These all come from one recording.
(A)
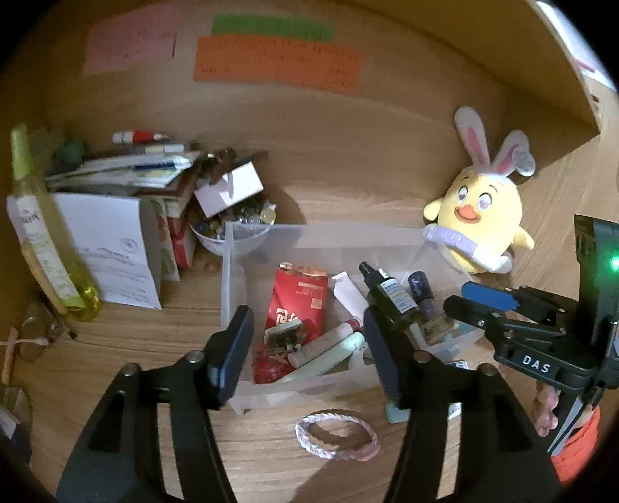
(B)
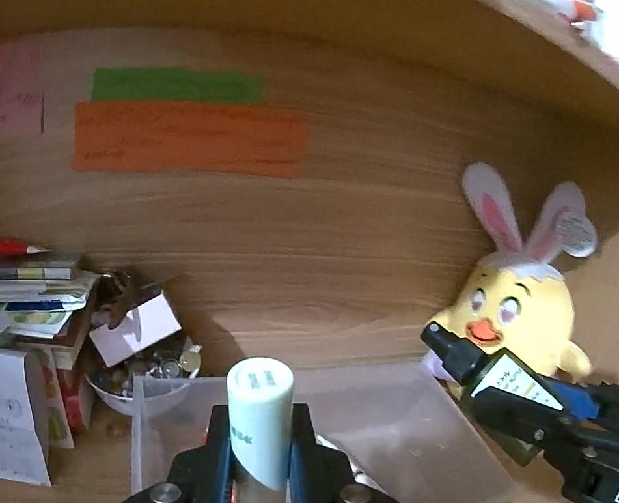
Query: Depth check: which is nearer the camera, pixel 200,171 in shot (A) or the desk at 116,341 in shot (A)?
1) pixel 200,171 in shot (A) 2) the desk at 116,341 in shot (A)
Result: 2)
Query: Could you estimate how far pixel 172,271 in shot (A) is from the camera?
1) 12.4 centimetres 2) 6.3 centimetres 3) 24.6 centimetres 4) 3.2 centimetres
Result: 3)
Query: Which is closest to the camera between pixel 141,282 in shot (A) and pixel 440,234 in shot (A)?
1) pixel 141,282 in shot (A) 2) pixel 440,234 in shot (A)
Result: 1)
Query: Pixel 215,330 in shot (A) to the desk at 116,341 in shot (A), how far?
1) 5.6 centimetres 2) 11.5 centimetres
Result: 2)
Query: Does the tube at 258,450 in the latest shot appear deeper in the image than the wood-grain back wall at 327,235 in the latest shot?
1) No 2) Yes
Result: 1)
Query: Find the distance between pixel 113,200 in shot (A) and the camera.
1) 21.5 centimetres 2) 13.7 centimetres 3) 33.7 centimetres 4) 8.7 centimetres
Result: 2)
